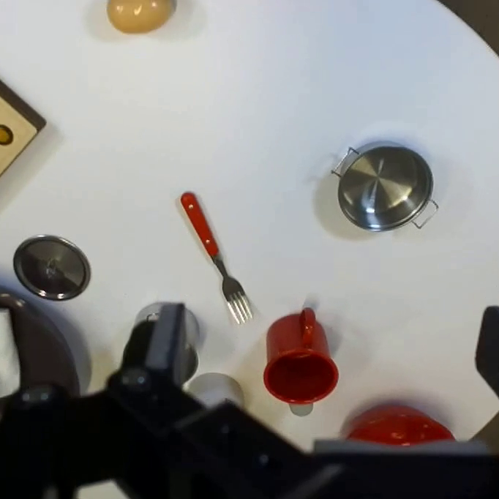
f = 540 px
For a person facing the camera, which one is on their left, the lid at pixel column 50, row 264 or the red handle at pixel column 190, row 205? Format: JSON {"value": "the red handle"}
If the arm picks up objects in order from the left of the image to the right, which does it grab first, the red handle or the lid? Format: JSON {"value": "the lid"}
